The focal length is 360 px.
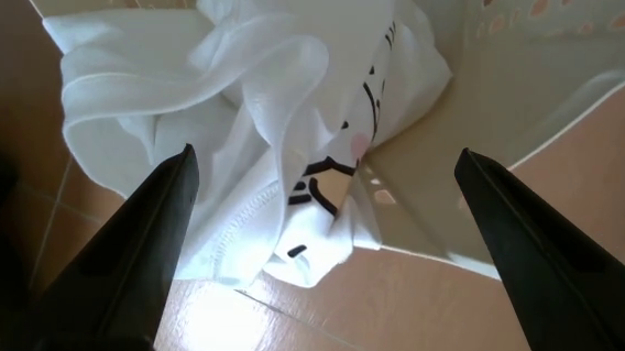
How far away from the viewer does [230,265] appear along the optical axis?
17.9cm

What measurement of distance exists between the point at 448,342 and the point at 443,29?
453mm

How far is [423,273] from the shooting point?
20.99 inches

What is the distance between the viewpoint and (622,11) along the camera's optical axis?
0.212 m

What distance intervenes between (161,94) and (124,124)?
0.099 ft

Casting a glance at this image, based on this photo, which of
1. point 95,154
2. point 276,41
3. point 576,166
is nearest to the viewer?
point 276,41

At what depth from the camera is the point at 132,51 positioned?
18.4 centimetres

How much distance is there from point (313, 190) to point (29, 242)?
65.2 cm

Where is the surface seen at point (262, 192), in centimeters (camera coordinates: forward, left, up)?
(15.9, 2.3, -0.7)

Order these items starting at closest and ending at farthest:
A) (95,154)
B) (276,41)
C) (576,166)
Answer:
(276,41) < (95,154) < (576,166)

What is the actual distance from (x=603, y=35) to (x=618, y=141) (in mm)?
354

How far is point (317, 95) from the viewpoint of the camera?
0.170 meters

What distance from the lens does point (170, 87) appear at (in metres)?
0.169

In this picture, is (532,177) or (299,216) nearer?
(299,216)

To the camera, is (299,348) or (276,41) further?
(299,348)

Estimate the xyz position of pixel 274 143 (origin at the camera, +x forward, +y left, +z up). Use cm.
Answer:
(15.6, 1.7, 1.4)

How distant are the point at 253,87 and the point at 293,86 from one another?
1.8 cm

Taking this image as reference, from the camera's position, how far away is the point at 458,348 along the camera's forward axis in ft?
1.798

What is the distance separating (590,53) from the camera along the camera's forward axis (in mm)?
218

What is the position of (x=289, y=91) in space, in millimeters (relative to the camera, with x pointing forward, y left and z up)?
(157, 10, 37)

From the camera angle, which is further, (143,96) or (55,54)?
(55,54)

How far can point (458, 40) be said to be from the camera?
428mm

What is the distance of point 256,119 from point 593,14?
23.2 cm
